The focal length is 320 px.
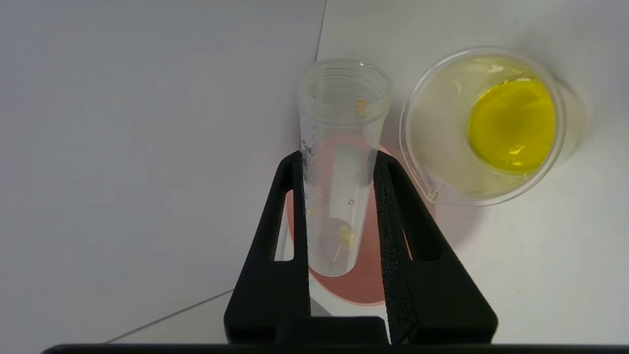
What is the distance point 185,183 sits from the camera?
309 mm

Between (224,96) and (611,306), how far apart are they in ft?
1.129

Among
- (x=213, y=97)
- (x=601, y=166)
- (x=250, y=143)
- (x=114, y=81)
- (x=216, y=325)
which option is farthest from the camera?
(x=216, y=325)

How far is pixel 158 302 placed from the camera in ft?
1.103

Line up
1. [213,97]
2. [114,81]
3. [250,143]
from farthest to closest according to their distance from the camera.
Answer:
[250,143] → [213,97] → [114,81]

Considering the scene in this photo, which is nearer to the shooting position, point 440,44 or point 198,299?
point 440,44

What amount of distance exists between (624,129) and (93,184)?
14.94 inches

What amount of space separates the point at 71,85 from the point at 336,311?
14.12 inches

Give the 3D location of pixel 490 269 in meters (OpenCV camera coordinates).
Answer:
(0.152, 0.080, 0.268)

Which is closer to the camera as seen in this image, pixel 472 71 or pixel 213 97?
pixel 472 71

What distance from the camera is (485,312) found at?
0.064 m

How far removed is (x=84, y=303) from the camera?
0.919 feet

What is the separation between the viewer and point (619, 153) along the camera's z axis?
0.668 ft

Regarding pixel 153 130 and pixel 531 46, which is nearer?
pixel 531 46

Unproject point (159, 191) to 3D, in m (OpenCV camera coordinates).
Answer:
(-0.141, 0.016, 0.293)

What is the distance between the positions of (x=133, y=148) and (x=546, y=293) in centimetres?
34.8

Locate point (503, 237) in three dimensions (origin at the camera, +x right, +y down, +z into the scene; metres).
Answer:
(0.157, 0.051, 0.257)

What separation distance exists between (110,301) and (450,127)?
0.350 meters

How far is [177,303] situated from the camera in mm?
355

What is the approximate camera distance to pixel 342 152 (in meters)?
0.110

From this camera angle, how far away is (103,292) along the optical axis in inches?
11.39

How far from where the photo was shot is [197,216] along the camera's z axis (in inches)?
13.09

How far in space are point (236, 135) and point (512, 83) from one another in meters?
0.250
